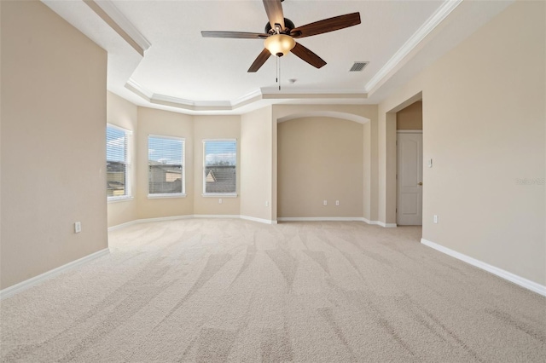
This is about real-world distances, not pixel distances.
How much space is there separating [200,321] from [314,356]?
0.84 m

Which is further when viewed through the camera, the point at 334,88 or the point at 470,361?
the point at 334,88

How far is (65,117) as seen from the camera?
2.82 metres

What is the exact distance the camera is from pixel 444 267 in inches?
115

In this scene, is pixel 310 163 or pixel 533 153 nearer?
pixel 533 153

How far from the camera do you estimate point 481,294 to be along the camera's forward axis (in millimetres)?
2242

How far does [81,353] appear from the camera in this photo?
1465 millimetres

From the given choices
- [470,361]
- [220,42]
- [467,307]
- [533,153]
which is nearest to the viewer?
[470,361]

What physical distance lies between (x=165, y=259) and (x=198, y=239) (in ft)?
3.73

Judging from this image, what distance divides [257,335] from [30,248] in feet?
7.91

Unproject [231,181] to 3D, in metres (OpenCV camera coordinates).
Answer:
(-1.14, 0.01, 6.86)

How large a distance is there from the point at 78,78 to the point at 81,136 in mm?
692

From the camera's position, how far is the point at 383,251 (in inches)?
140

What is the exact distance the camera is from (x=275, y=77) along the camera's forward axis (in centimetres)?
479

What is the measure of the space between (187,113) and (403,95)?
5151 mm

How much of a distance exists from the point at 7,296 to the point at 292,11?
13.1ft

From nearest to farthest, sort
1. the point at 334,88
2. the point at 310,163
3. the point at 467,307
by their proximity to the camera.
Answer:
the point at 467,307 < the point at 334,88 < the point at 310,163

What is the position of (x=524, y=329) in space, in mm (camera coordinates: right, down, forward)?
(1730, 1019, 1715)

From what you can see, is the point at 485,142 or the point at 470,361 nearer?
the point at 470,361

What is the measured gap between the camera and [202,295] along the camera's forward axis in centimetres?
220

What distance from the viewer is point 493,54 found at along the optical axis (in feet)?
9.14

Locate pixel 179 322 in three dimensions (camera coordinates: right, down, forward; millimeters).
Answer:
(-665, 1006, 1774)

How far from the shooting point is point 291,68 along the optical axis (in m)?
4.38
